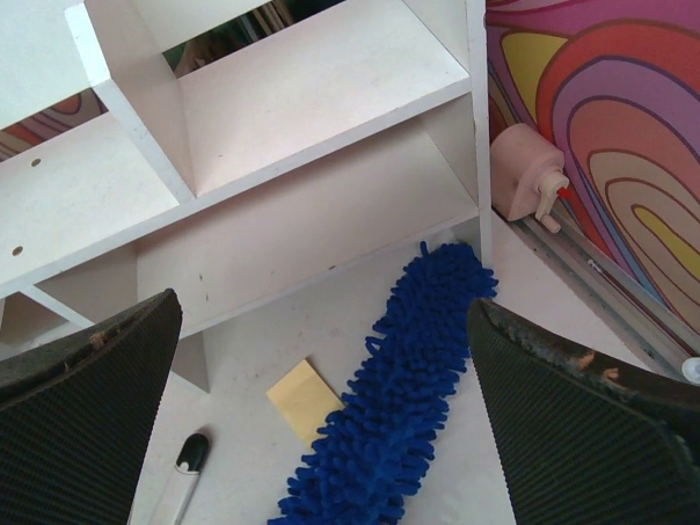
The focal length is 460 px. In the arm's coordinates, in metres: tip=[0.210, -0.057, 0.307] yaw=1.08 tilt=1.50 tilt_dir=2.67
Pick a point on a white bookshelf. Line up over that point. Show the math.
White bookshelf: pixel (232, 183)
Spot straight below the gripper: (434, 474)
Gap right in the image: about -0.078 m
Gap up in the image: about 0.127 m
Image right, in the arm's axes = (cos(yaw), sin(yaw)) = (cos(1.08), sin(1.08)) = (0.471, 0.882)
Image up, in the arm's axes = (-sin(yaw), cos(yaw)) = (-0.882, 0.471)
Move = gap right * image right + gap up * image up = -0.078 * (0.471, 0.882) + 0.127 * (-0.882, 0.471) = (-0.149, -0.009) m
New position = tip + move = (0.210, -0.057) + (-0.149, -0.009) = (0.061, -0.066) m
Length of the move = sqrt((-0.149)^2 + (-0.009)^2) = 0.149 m
Lined up to begin with (within 0.02 m)? 0.149 >= 0.02, so no
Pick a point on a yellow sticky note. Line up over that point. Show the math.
Yellow sticky note: pixel (301, 396)
Spot straight below the gripper: (434, 474)
Gap right in the image: about -0.119 m
Gap up in the image: about 0.075 m
Image right, in the arm's axes = (cos(yaw), sin(yaw)) = (cos(1.08), sin(1.08)) = (0.471, 0.882)
Image up, in the arm's axes = (-sin(yaw), cos(yaw)) = (-0.882, 0.471)
Move = gap right * image right + gap up * image up = -0.119 * (0.471, 0.882) + 0.075 * (-0.882, 0.471) = (-0.122, -0.070) m
New position = tip + move = (0.210, -0.057) + (-0.122, -0.070) = (0.088, -0.127) m
Length of the move = sqrt((-0.122)^2 + (-0.070)^2) = 0.141 m
Lined up to begin with (within 0.02 m)? 0.141 >= 0.02, so no
